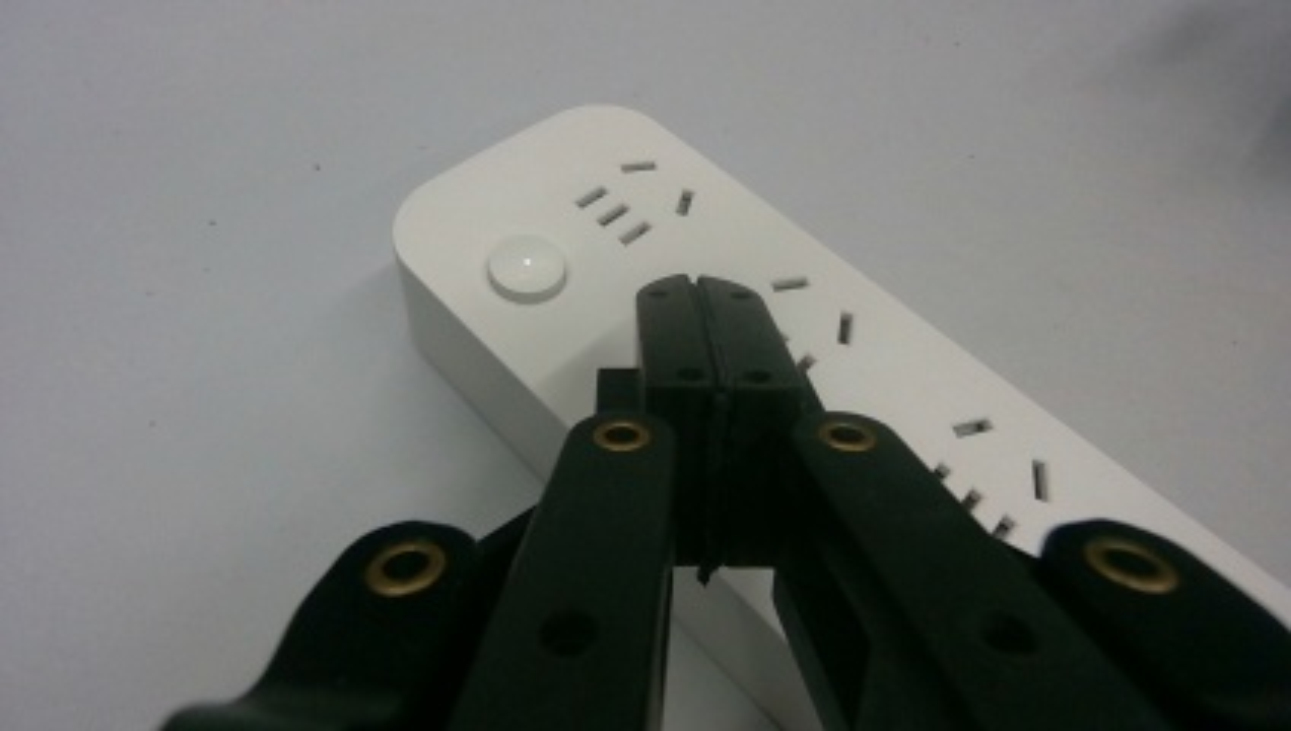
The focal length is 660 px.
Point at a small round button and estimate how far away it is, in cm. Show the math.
Position in the image: (525, 260)
Edge pixels: (488, 269), (564, 269)
Size in pixels = 564 - 488 = 76 px
Actual size ≈ 1.4 cm
Distance from the camera = focal length · actual size / size in pixels = 660 · 1.4 / 76 = 12.2 cm
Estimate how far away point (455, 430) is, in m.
0.141
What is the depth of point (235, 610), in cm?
11.7
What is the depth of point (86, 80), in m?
0.185
